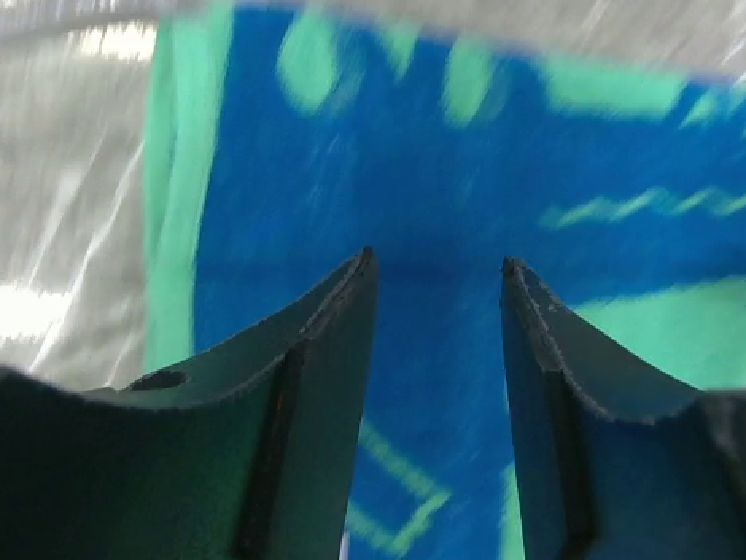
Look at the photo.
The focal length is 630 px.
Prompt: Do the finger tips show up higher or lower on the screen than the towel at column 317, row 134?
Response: Lower

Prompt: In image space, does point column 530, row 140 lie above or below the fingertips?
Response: Above

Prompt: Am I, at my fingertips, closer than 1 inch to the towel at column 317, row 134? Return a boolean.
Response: False

